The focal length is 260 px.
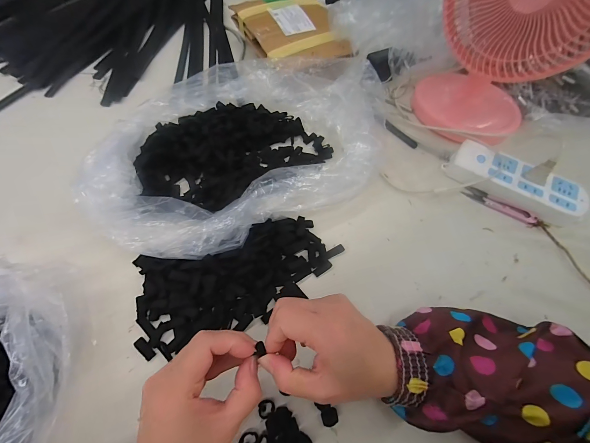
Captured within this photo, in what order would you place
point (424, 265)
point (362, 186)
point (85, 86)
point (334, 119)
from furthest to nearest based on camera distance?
point (85, 86)
point (334, 119)
point (362, 186)
point (424, 265)

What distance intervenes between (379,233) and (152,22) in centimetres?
70.3

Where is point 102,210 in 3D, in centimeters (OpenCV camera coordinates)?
(-22.5, -1.2, 30.5)

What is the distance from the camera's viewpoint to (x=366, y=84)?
43.2cm

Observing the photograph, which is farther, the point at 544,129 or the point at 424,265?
the point at 544,129

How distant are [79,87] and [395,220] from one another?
625 mm

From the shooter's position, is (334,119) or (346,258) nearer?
(346,258)

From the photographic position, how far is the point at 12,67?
0.513m

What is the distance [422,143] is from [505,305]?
285mm

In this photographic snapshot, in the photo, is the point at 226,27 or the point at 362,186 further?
the point at 226,27

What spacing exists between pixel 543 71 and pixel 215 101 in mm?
482

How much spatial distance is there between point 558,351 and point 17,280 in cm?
48.0

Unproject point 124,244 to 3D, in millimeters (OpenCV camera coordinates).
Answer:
(-204, 27, 312)

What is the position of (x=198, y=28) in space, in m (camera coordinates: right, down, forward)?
(-0.228, -0.455, 0.618)

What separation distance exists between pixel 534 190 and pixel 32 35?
99.7cm

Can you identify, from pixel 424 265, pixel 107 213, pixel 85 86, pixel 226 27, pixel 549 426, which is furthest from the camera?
pixel 226 27

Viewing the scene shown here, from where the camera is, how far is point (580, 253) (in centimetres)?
34.9

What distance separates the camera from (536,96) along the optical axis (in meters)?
0.526

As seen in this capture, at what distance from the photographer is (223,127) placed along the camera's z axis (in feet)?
1.325

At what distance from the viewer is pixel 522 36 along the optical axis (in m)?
0.346

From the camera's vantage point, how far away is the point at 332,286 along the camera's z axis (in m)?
0.325

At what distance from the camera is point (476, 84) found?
1.729 feet

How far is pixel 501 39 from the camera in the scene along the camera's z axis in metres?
0.362
